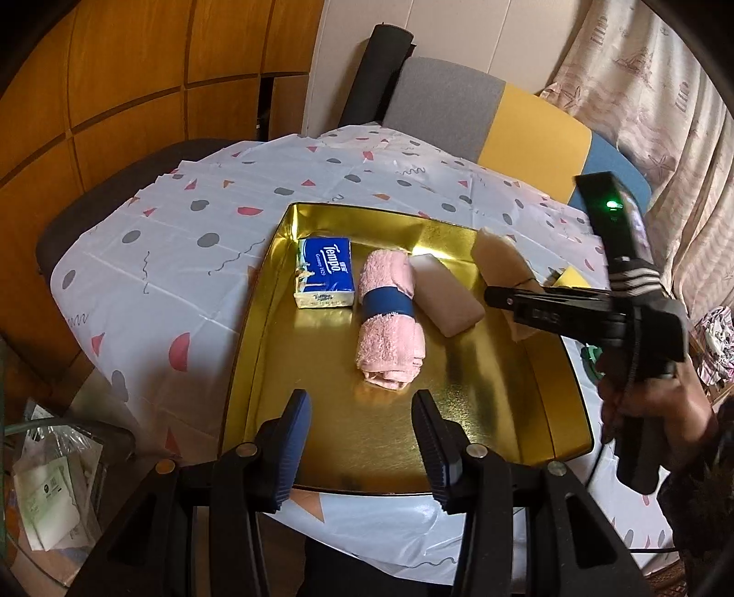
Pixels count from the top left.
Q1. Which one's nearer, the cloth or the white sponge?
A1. cloth

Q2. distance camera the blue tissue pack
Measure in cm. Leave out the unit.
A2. 25.2

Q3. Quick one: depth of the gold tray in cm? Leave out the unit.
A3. 22.8

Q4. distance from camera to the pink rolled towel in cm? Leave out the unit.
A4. 20.9

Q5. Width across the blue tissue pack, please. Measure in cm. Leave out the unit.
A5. 5.1

